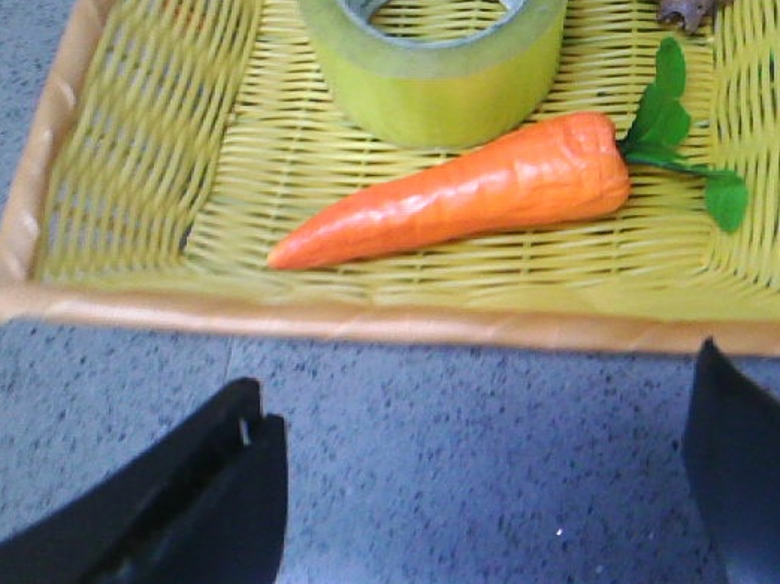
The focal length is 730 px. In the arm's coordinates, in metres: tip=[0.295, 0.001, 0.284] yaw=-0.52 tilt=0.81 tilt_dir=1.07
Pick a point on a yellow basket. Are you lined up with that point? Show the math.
Yellow basket: at (190, 136)
Going straight down, the gripper lands at: (494, 515)
Offset right in the image ≈ -0.121 m
Offset up in the image ≈ 0.145 m
Image right, in the arm's axes = (cos(yaw), sin(yaw)) = (cos(-0.52), sin(-0.52)) = (0.868, -0.497)
Image up, in the arm's axes = (-sin(yaw), cos(yaw)) = (0.497, 0.868)
Move = offset right × image right + offset up × image up = -0.121 × (0.868, -0.497) + 0.145 × (0.497, 0.868) = (-0.033, 0.186) m
Goal = tip + move = (0.295, 0.001) + (-0.033, 0.186) = (0.262, 0.187) m
Length of the move = √((-0.033)² + 0.186²) = 0.189 m
Lined up (within 0.02 m)? 0.189 ≥ 0.02, so no
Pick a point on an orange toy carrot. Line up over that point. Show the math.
Orange toy carrot: at (558, 168)
Going straight down, the gripper lands at: (494, 515)
Offset right in the image ≈ 0.028 m
Offset up in the image ≈ 0.115 m
Image right, in the arm's axes = (cos(yaw), sin(yaw)) = (cos(-0.52), sin(-0.52)) = (0.868, -0.497)
Image up, in the arm's axes = (-sin(yaw), cos(yaw)) = (0.497, 0.868)
Move = offset right × image right + offset up × image up = 0.028 × (0.868, -0.497) + 0.115 × (0.497, 0.868) = (0.081, 0.086) m
Goal = tip + move = (0.295, 0.001) + (0.081, 0.086) = (0.376, 0.087) m
Length of the move = √(0.081² + 0.086²) = 0.118 m
Already lined up (within 0.02 m)? 0.118 ≥ 0.02, so no
